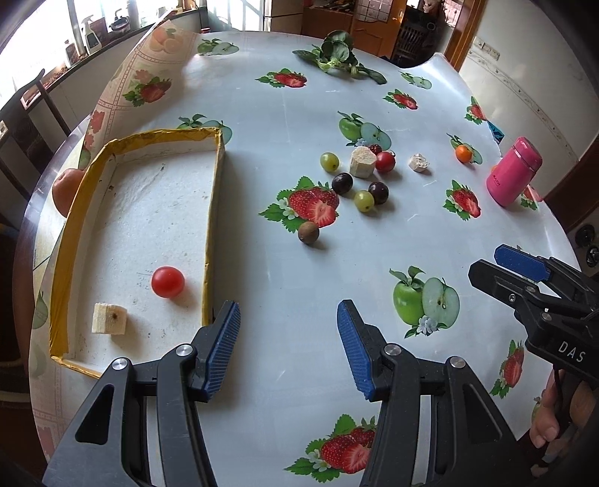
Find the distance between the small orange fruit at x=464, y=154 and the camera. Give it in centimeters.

31.3 centimeters, roughly.

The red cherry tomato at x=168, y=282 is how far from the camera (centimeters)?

It's 18.7 centimeters away.

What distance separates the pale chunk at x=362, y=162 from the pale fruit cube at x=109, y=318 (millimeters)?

Just about 328 millimeters.

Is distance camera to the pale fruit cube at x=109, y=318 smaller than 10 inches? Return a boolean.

True

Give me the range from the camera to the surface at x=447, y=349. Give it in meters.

It's roughly 0.186 meters from the lens.

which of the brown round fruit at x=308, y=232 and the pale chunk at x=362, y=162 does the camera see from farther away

The pale chunk, I'd say.

